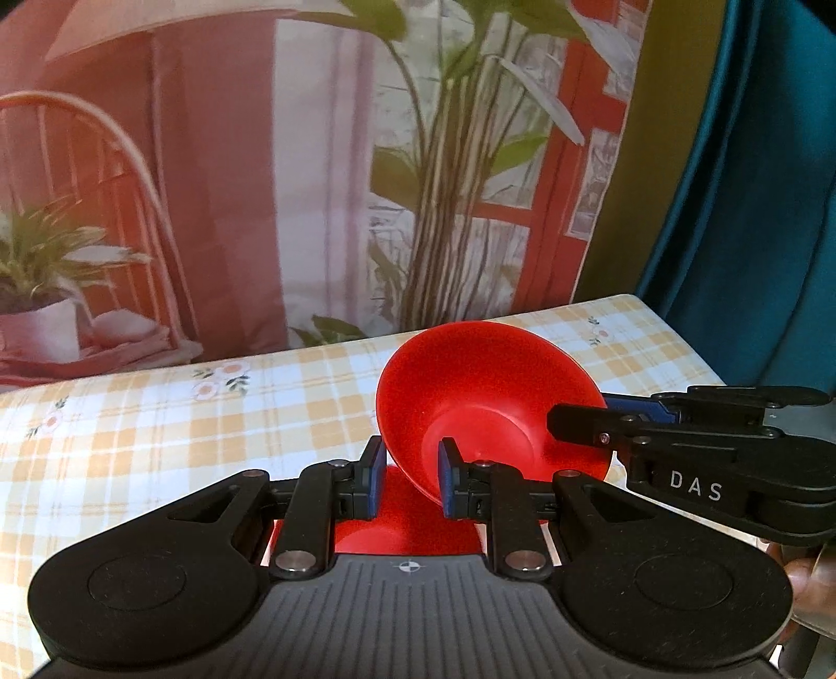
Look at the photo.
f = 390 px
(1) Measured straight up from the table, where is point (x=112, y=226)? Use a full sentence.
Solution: Relative to the table, the height of point (x=112, y=226) is 0.141 meters.
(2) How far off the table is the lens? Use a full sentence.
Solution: The camera is 0.263 meters above the table.
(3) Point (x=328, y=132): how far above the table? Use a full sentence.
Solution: Relative to the table, the height of point (x=328, y=132) is 0.204 meters.
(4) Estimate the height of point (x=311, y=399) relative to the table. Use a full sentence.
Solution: Relative to the table, the height of point (x=311, y=399) is 0.000 meters.
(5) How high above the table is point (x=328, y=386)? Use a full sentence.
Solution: Relative to the table, the height of point (x=328, y=386) is 0.000 meters.
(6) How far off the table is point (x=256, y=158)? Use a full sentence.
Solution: Point (x=256, y=158) is 0.184 meters above the table.
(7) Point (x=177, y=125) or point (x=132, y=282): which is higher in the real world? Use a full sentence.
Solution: Of point (x=177, y=125) and point (x=132, y=282), point (x=177, y=125) is higher.
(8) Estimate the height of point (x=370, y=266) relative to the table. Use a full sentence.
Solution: Measured up from the table, point (x=370, y=266) is at 0.049 meters.
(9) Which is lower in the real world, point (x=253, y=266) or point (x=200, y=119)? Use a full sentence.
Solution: The one that's lower is point (x=253, y=266).
